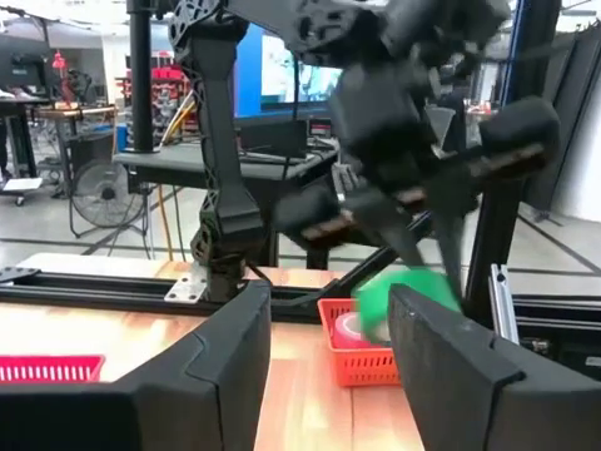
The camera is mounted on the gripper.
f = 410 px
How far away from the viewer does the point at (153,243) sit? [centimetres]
297.0
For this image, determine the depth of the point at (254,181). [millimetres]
861
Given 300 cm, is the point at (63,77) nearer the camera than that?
No.
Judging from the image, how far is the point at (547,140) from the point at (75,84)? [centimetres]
485.1
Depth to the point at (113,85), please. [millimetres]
4279
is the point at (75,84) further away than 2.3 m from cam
Yes.
